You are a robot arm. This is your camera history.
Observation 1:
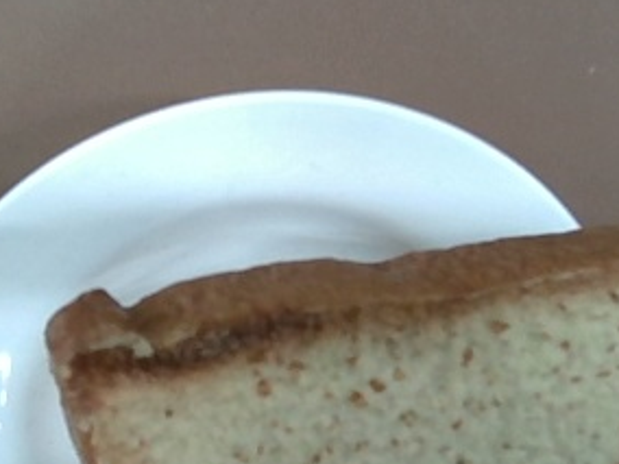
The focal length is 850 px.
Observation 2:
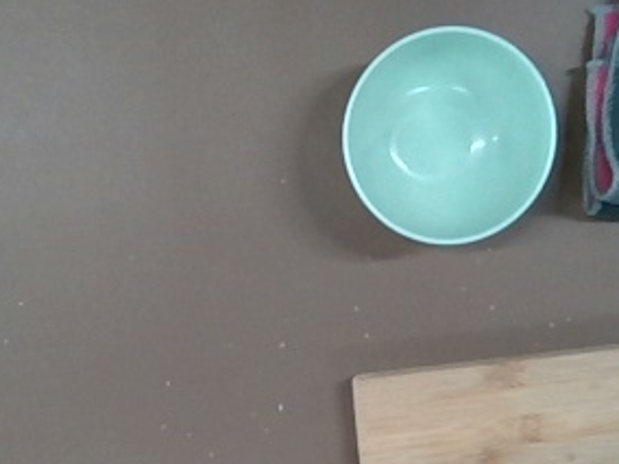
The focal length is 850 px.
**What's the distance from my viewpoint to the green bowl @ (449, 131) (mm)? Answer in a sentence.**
Along the camera's viewing axis, the green bowl @ (449, 131) is 518 millimeters out.

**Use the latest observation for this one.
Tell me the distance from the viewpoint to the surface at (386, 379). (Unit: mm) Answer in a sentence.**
From where the picture was taken, the surface at (386, 379) is about 526 millimeters away.

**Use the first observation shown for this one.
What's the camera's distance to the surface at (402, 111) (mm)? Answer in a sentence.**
The z-distance from the camera to the surface at (402, 111) is 223 millimeters.

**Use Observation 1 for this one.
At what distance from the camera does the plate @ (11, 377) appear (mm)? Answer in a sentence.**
The z-distance from the camera to the plate @ (11, 377) is 239 millimeters.

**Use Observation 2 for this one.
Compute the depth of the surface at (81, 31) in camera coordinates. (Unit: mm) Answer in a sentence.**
Measured from the camera, the surface at (81, 31) is 521 millimeters away.

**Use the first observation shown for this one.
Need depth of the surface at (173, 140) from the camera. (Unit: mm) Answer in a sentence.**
The picture puts the surface at (173, 140) at a depth of 219 millimeters.

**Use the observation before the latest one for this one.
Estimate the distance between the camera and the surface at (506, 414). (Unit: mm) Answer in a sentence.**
As far as I can tell, the surface at (506, 414) is 157 millimeters from the camera.

